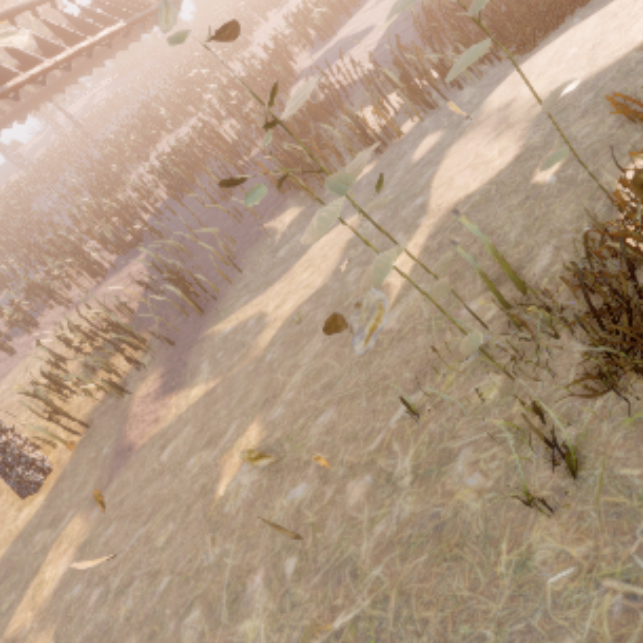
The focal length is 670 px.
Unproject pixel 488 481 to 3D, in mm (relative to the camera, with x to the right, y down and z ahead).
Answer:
(1110, 1041, 4346)

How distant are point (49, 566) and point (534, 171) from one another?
958 cm

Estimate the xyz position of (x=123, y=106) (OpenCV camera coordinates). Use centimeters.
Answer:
(-1571, -1775, 5756)

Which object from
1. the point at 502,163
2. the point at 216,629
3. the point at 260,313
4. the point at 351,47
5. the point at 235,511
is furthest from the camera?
the point at 351,47

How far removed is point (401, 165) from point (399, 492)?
27.0 ft

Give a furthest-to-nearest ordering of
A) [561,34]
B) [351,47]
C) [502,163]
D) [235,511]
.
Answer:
[351,47]
[561,34]
[502,163]
[235,511]

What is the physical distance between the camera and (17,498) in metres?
14.9

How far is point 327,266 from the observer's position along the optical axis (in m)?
11.1

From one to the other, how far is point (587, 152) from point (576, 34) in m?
4.17

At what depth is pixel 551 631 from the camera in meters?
3.31

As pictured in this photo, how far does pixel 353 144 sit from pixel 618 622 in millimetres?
13807

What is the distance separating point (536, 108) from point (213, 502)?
631cm

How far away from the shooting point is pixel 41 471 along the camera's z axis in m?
14.6

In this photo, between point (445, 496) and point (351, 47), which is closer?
point (445, 496)

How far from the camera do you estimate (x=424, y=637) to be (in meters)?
3.96

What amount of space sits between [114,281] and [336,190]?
56.2 feet

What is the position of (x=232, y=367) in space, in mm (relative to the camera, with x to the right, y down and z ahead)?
(-1328, 712, 11170)

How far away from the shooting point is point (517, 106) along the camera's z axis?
9.22 meters

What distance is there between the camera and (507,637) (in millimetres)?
3499

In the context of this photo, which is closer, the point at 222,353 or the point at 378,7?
the point at 222,353

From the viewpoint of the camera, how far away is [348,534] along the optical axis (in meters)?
5.24

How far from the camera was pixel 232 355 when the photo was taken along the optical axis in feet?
38.5

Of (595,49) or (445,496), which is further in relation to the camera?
(595,49)
